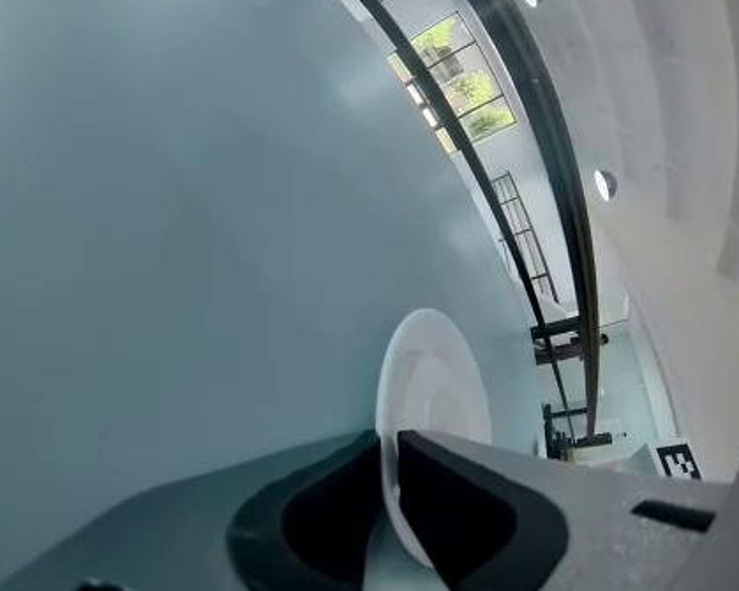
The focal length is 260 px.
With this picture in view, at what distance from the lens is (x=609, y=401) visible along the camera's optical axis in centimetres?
398.1

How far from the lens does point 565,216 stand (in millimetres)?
638

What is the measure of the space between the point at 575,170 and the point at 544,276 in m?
4.943

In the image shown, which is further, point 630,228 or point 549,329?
point 630,228

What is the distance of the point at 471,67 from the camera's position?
527.0 centimetres

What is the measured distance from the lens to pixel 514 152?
6616 millimetres

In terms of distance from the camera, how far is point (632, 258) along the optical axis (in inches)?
138.83

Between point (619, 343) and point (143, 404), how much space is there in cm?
701.4

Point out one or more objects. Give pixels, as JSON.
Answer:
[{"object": "plate", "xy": [434, 381]}]

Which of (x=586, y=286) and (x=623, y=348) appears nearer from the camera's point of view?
(x=586, y=286)

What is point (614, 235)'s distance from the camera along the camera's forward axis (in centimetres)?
398.5

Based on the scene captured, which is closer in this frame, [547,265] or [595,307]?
[595,307]

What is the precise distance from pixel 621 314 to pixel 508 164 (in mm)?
5197

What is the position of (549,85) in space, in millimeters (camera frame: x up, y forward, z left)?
(454, 413, -376)

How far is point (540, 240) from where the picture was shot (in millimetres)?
5271

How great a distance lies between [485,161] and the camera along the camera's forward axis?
7030mm

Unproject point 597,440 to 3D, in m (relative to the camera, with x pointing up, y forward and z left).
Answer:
(-1.818, 2.434, -2.832)

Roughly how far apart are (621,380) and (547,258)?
3.023m
